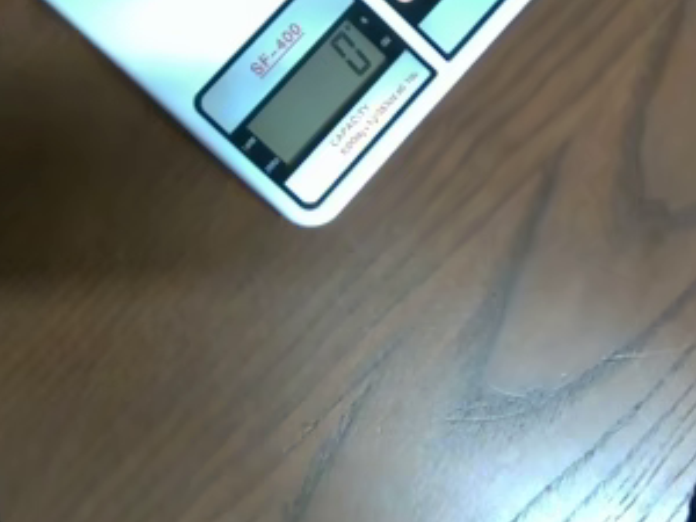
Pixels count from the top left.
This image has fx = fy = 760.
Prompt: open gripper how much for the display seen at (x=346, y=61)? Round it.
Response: around 2 centimeters

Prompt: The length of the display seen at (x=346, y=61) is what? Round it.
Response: around 5 centimeters

